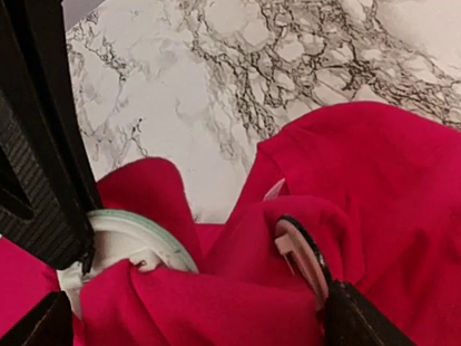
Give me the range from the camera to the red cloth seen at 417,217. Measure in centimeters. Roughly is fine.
Roughly 17 cm.

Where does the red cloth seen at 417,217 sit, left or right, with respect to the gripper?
Right.

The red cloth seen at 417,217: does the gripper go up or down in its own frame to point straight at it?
Down.

